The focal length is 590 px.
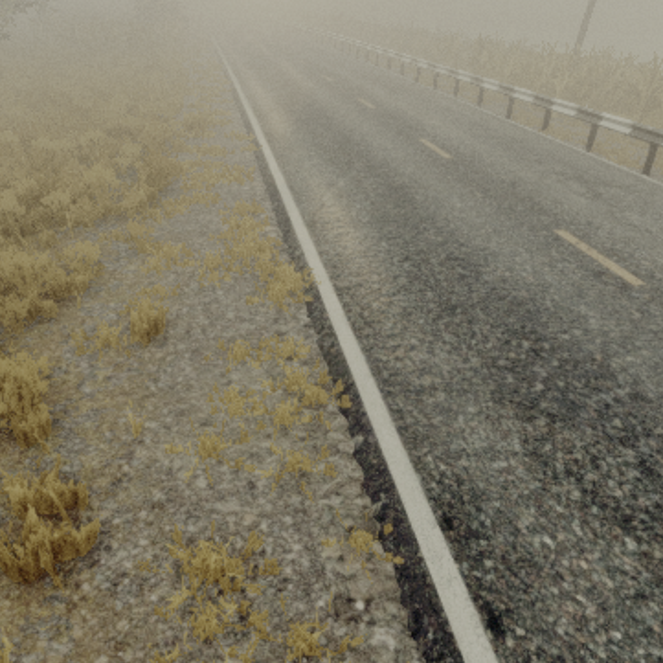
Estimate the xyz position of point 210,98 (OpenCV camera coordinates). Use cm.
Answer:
(-401, -765, 1840)

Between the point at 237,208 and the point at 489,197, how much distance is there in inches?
164

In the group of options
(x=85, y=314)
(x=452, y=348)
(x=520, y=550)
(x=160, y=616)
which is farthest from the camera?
(x=85, y=314)

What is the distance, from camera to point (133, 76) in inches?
802

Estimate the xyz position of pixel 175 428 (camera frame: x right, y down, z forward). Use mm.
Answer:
(-1308, 789, 4800)

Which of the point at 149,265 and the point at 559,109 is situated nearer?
the point at 149,265

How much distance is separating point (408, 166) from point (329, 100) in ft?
25.7

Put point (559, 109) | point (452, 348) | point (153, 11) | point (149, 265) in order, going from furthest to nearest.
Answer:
point (153, 11)
point (559, 109)
point (149, 265)
point (452, 348)

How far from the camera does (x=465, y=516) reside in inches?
160

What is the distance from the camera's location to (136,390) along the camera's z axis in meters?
5.19

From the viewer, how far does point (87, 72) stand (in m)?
21.4

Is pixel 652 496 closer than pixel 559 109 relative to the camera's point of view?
Yes

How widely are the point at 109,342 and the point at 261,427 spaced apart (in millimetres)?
2001

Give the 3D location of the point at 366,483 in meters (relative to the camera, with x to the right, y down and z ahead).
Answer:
(0.23, 1.09, 4.42)

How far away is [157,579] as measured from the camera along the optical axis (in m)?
3.62

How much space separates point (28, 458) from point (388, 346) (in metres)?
3.33

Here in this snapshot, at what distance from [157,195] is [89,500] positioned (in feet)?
21.8

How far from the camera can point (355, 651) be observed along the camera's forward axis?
339 centimetres

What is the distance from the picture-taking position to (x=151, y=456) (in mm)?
4504

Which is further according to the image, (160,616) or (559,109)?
(559,109)

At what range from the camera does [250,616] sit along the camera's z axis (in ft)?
11.1

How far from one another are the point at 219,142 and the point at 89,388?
987cm

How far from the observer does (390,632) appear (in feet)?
11.4
